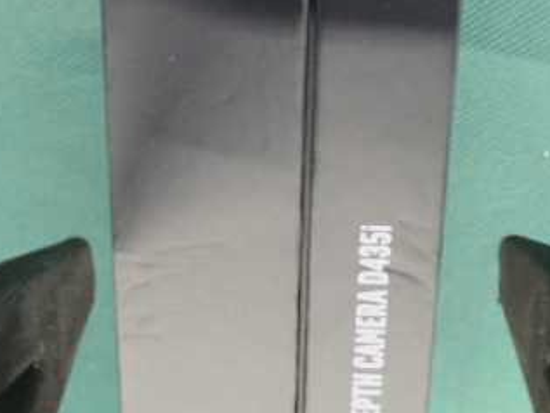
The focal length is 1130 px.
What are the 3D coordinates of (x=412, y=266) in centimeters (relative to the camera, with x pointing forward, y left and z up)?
(17.1, -2.1, -0.9)

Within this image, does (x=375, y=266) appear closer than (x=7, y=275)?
No

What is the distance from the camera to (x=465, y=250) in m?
0.267

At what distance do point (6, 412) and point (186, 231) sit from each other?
0.151ft

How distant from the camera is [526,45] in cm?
24.7

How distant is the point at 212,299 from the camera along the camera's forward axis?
0.177m

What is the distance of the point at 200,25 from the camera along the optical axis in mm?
161

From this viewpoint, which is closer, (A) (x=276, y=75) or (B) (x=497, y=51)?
(A) (x=276, y=75)

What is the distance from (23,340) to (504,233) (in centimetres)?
15.1

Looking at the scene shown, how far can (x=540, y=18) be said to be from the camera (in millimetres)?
244

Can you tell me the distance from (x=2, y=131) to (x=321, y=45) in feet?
0.427

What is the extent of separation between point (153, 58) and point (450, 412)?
0.155 metres

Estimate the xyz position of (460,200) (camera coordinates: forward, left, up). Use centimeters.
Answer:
(26.3, -4.3, 0.1)

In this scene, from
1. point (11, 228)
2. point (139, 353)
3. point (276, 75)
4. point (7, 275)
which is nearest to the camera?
point (7, 275)

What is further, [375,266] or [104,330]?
[104,330]

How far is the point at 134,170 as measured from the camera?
17.1 cm

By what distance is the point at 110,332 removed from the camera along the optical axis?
0.939 feet

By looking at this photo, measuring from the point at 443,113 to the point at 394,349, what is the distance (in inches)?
1.55

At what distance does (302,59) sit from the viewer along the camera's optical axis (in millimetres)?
161

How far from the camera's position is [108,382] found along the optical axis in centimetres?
29.2

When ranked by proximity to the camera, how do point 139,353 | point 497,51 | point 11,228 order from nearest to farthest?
point 139,353 < point 497,51 < point 11,228

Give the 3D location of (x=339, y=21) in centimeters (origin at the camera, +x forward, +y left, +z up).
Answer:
(15.8, -0.9, 2.6)
